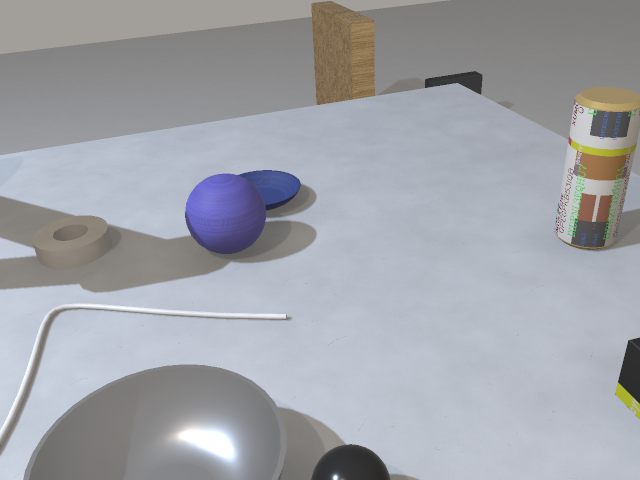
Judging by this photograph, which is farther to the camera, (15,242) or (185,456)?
(15,242)

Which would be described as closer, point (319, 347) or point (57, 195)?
point (319, 347)

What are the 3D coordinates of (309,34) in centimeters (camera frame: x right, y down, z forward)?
(-7.3, -143.2, 442.1)

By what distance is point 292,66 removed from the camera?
3.71 meters

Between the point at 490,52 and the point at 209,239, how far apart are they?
11.730 ft

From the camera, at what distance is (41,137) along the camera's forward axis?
287.6cm

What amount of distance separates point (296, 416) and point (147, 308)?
17.2 cm

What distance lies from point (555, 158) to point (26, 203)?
60.6 cm

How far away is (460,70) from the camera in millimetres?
3471

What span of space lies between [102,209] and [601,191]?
0.49m

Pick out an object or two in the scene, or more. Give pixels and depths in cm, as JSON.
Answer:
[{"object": "ball", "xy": [225, 213], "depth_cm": 54.5}]

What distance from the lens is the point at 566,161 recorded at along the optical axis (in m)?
0.55

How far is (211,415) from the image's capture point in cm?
39.0

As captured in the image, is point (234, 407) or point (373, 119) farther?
point (373, 119)

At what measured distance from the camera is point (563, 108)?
2866 mm

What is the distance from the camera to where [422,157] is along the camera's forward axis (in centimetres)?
76.3

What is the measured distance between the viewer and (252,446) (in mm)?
369

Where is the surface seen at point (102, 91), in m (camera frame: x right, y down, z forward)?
(-1.187, -0.811, 3.463)
